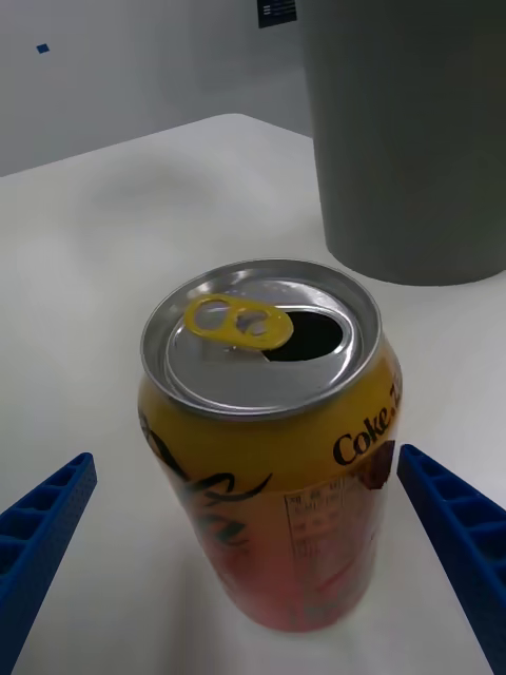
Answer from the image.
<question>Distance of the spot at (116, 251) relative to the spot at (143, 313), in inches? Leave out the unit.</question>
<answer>4.9</answer>
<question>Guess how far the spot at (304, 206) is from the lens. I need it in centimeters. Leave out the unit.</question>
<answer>44.2</answer>
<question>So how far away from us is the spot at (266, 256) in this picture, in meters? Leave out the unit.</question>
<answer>0.374</answer>
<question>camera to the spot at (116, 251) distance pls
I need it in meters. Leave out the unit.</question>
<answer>0.418</answer>
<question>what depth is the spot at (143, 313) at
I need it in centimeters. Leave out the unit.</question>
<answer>32.8</answer>
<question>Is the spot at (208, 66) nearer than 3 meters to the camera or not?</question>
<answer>Yes.</answer>
